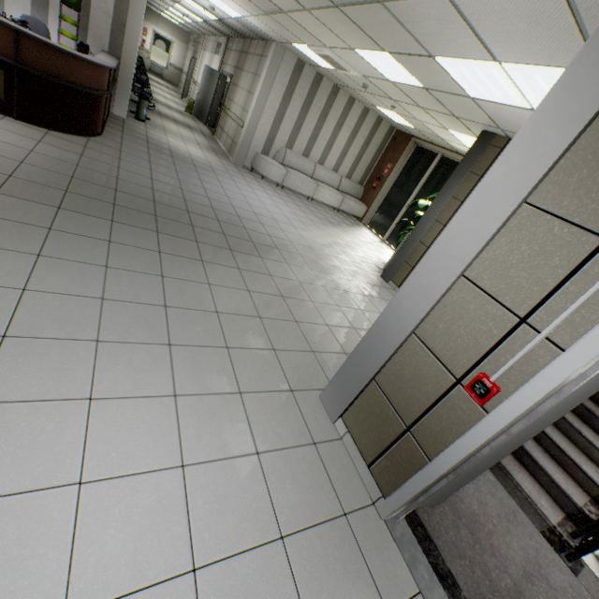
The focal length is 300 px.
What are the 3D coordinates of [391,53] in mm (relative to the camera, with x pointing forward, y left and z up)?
(4418, -1360, 3624)

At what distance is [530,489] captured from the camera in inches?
112

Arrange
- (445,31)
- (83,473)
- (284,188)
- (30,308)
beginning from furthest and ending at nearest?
(284,188) → (445,31) → (30,308) → (83,473)

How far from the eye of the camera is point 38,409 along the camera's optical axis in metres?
1.68

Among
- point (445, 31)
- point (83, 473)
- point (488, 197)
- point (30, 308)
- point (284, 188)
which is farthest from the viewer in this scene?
point (284, 188)

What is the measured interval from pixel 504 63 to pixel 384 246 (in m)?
6.92

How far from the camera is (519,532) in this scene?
2.60 metres

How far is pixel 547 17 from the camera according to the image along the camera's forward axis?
2.17m

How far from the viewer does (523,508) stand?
9.27 feet

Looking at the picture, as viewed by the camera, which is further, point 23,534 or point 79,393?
point 79,393

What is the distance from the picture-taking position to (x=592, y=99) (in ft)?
4.79

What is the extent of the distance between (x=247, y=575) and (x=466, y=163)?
6602 millimetres

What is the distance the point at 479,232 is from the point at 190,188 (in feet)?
17.6

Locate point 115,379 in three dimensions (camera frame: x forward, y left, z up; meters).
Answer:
(2.03, 1.24, -0.54)

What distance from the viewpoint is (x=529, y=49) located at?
262cm

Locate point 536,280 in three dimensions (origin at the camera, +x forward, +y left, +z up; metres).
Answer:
(1.57, -1.24, 0.10)

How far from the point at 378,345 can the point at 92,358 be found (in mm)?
2056

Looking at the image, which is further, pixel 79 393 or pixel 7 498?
pixel 79 393

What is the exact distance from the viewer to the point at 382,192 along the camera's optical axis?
10.9 m

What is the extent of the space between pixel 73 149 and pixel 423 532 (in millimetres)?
6534

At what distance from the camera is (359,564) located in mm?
1803

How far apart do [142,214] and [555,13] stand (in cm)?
445

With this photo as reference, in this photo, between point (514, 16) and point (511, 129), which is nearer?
point (514, 16)
